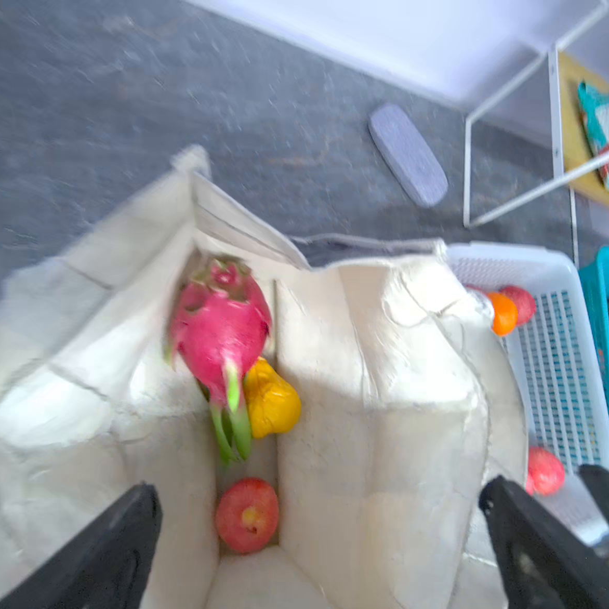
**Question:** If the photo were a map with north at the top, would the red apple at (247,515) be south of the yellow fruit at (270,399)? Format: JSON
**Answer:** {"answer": "yes"}

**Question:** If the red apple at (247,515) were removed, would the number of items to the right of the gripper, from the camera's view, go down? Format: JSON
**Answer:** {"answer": "no"}

